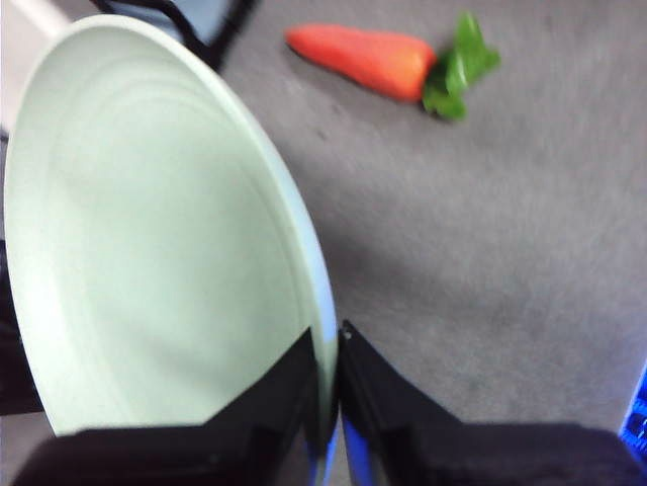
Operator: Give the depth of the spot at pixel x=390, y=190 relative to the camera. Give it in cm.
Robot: 33.6 centimetres.
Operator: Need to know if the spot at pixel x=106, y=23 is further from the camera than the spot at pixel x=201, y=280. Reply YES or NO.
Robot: NO.
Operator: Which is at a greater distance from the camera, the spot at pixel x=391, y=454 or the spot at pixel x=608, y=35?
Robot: The spot at pixel x=608, y=35.
